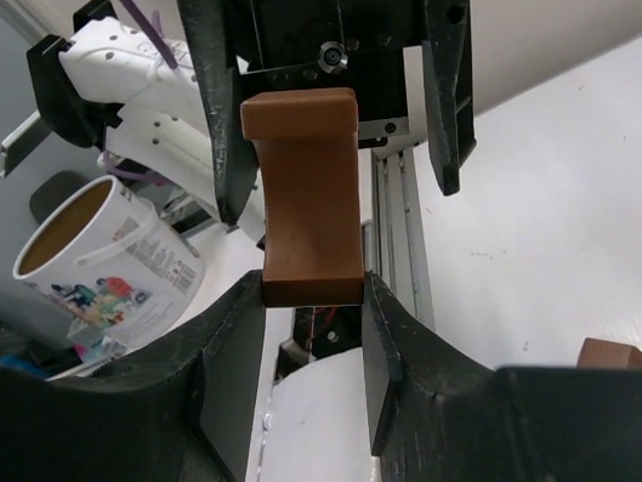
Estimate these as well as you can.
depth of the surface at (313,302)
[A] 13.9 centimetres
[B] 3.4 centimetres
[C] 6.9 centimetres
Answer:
A
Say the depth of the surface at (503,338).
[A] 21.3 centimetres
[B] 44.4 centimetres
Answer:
B
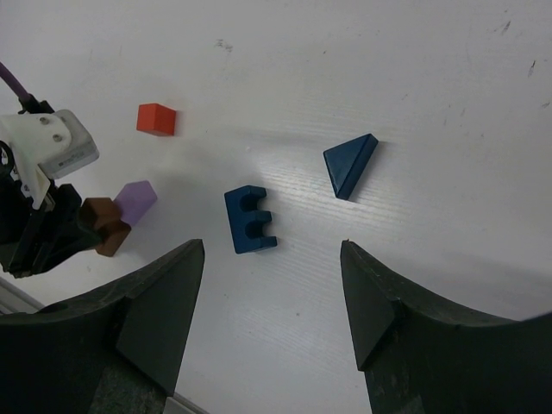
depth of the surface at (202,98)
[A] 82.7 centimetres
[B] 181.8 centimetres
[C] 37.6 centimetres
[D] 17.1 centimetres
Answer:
C
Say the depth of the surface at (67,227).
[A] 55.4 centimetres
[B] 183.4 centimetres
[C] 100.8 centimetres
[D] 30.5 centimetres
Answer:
D
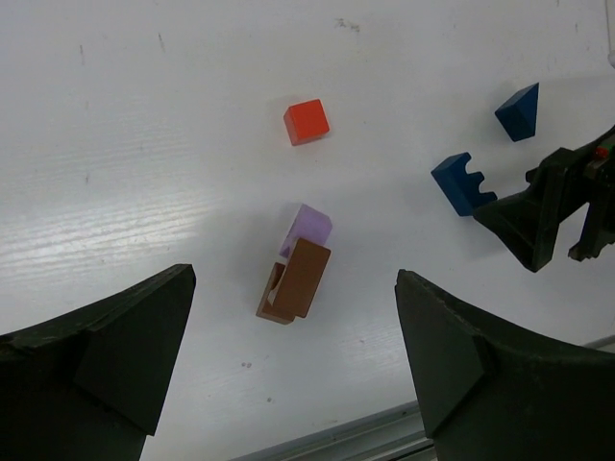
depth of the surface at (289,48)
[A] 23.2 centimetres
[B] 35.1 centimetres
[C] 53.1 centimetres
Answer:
B
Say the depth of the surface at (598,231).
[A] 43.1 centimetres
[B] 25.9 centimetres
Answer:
B
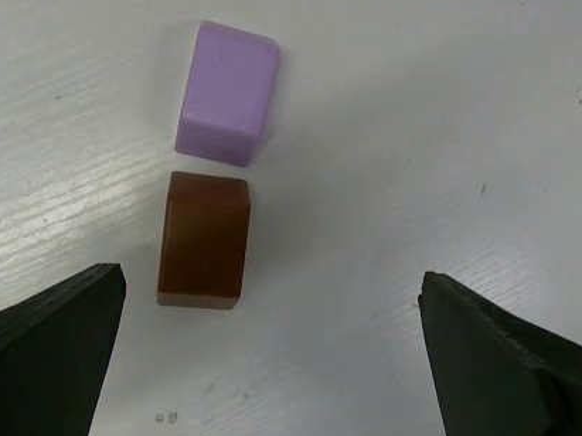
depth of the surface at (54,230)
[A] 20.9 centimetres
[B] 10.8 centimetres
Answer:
A
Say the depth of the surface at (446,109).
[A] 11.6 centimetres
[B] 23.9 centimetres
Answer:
B
